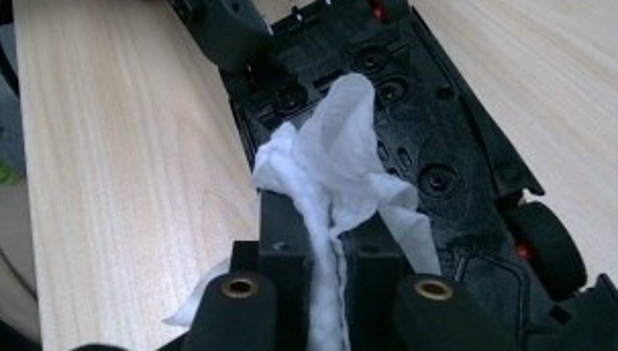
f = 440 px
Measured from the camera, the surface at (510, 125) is 16.7 cm away.
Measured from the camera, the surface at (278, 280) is 7.5 cm away.
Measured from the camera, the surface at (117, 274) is 14.7 cm away.
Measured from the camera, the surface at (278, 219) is 8.5 cm away.
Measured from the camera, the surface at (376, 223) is 8.6 cm away.
